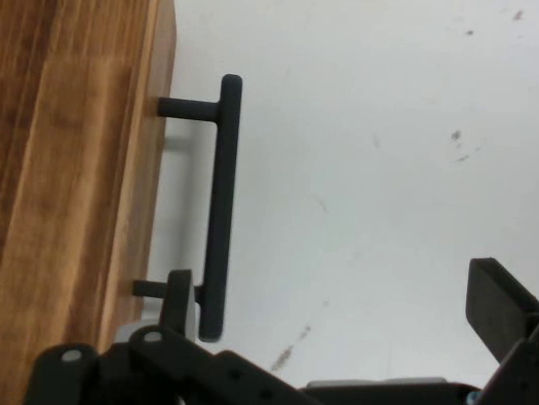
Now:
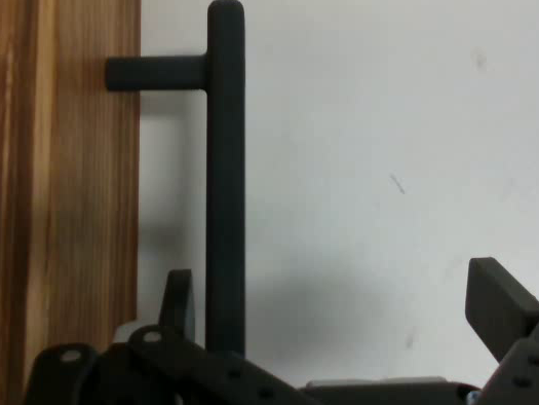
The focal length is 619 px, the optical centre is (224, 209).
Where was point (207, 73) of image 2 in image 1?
[219, 114]
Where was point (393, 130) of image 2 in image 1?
[322, 175]
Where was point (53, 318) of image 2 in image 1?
[132, 205]
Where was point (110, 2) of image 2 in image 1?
[163, 70]
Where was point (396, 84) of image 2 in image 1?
[325, 150]
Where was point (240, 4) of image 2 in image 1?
[241, 80]
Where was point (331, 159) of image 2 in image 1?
[282, 188]
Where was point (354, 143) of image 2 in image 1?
[297, 180]
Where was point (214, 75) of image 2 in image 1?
[223, 112]
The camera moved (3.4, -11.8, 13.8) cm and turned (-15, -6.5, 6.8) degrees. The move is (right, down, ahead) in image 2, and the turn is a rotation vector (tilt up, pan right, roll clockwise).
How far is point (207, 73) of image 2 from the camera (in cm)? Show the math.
In image 1: (219, 114)
Lens distortion: small
Corrected for the turn = (219, 114) rotated by (15, 6.5, -6.8) degrees = (270, -67)
Shift in y = -67 - 73 = -140 px
Pixels from centre = -67 - 209 = -276 px
Depth = (focal length * move down - pixels from centre * move ahead) / shift = (619 * (-11.8) - (-276) * 13.8) / (-140) = (-7304.2 - (-3808.8)) / (-140) = -3495.4 / (-140) = 25.0 cm
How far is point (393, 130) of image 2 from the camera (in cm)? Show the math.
In image 1: (322, 175)
Lens distortion: small
Corrected for the turn = (322, 175) rotated by (15, 6.5, -6.8) degrees = (388, -14)
Shift in y = -14 - 130 = -144 px
Pixels from centre = -14 - 209 = -223 px
Depth = (focal length * move down - pixels from centre * move ahead) / shift = (619 * (-11.8) - (-223) * 13.8) / (-144) = (-7304.2 - (-3077.4)) / (-144) = -4226.8 / (-144) = 29.4 cm
